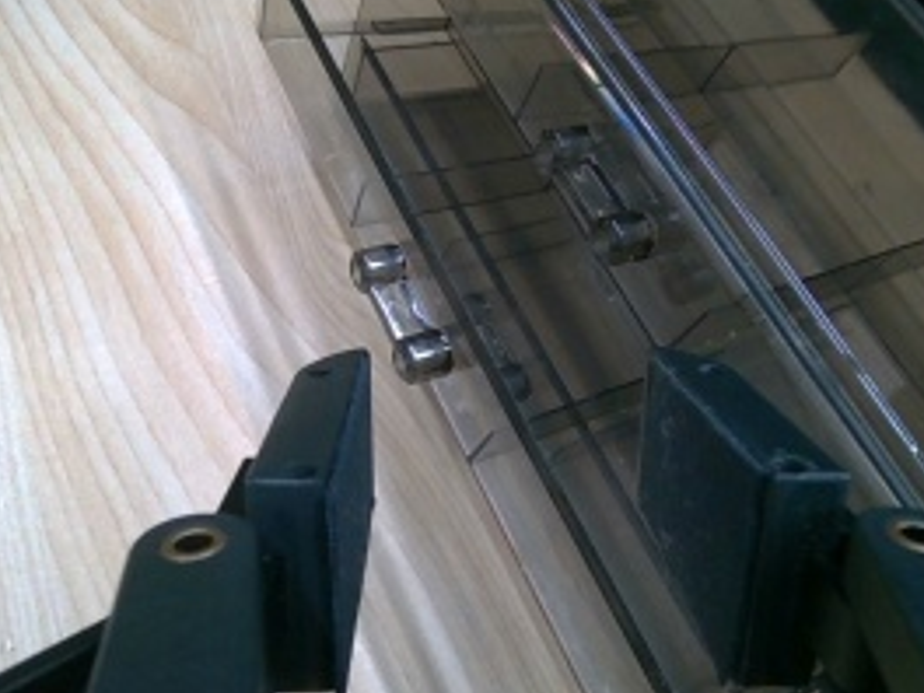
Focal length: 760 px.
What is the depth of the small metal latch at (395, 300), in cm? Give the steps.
True size: about 3.4 cm
Edge pixels: (371, 249), (433, 378)
Size in the image = sqrt((433 - 371)^2 + (378 - 249)^2) = 143 px
Depth = focal length * true size / size in the image = 760 * 3.4 / 143 = 18.1 cm
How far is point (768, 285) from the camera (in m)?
0.146
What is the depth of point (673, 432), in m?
0.090
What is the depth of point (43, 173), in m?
0.230
